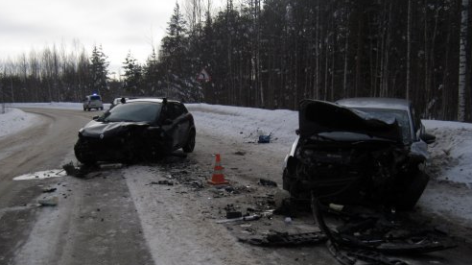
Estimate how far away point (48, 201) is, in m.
6.56
